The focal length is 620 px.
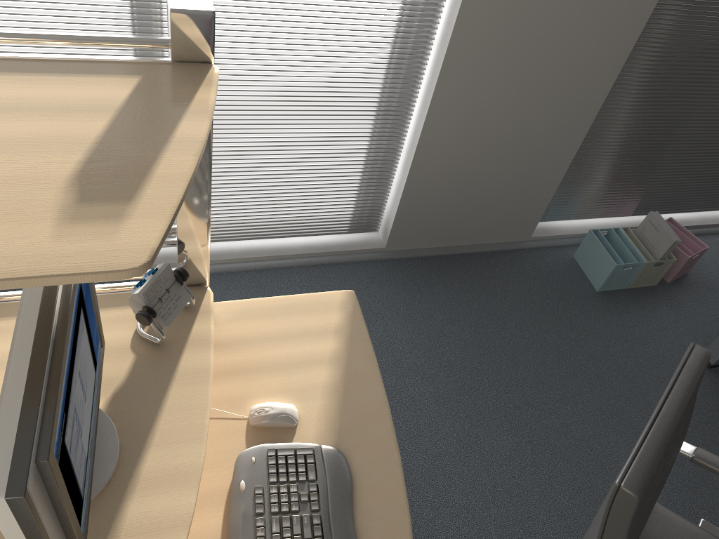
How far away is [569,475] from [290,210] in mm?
1529

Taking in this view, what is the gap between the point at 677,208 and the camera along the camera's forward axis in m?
3.48

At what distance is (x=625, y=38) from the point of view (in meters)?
2.40

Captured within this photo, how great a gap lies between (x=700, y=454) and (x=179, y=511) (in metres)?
1.31

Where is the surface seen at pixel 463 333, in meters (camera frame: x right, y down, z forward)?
(0.45, 0.28, 2.72)

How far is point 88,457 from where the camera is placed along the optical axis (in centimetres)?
106

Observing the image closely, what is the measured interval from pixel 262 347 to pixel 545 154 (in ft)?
5.68

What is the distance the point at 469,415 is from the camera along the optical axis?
2442 millimetres

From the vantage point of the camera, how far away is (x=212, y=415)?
4.72 feet

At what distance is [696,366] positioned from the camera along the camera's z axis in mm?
1397

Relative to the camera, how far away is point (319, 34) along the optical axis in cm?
210

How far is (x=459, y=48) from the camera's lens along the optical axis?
2220 millimetres

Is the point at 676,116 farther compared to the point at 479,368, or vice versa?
the point at 676,116

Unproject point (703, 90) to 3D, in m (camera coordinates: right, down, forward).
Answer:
(1.56, -0.81, 2.83)

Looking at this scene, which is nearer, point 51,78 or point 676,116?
point 51,78

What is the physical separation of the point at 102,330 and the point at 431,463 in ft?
4.46

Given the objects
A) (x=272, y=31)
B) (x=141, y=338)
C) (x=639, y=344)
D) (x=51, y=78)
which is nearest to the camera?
(x=51, y=78)

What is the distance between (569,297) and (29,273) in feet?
8.82

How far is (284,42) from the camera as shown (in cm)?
209

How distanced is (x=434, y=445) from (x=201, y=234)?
136 cm

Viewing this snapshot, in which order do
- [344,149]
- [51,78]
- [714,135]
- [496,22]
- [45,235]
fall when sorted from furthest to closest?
[714,135] > [344,149] > [496,22] > [51,78] > [45,235]

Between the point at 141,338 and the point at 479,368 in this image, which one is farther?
the point at 479,368

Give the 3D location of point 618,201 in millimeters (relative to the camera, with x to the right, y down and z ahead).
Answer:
(1361, -360, 3274)
